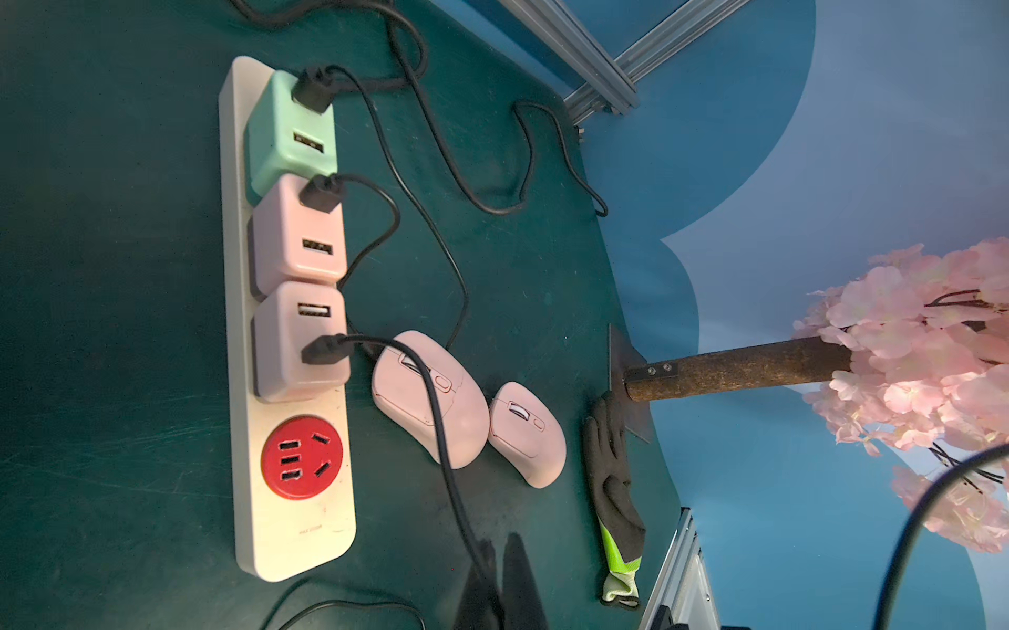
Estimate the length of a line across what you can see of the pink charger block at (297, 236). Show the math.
True size ≈ 4.1 cm
Edges: (291, 174), (302, 280)
Size in pixels = √((302 − 291)² + (280 − 174)²) = 107 px
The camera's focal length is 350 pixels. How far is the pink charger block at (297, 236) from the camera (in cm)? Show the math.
Depth = focal length × true size ÷ size in pixels = 350 × 4.1 ÷ 107 = 13.4 cm
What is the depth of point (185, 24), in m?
0.189
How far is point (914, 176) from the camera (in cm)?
42.0
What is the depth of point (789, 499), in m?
0.553
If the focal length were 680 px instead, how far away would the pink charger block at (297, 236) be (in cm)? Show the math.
Depth = focal length × true size ÷ size in pixels = 680 × 4.1 ÷ 107 = 26.1 cm
